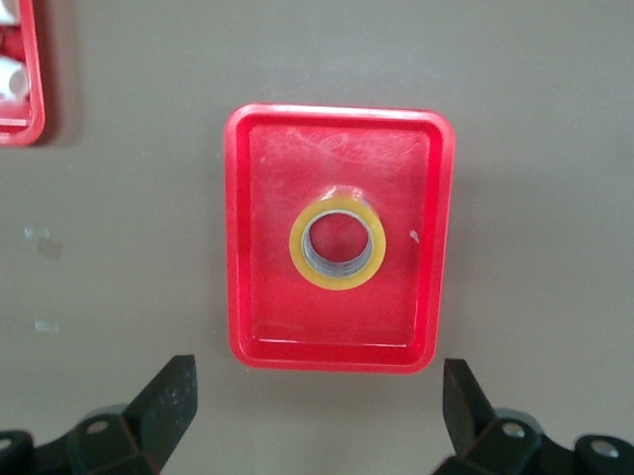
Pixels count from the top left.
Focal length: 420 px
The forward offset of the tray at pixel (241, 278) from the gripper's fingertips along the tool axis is 14.0 inches.
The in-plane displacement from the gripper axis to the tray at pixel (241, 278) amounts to 4.8 inches left and 2.4 inches down.
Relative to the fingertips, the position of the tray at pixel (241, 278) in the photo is higher.
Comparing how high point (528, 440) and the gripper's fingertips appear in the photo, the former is lower.
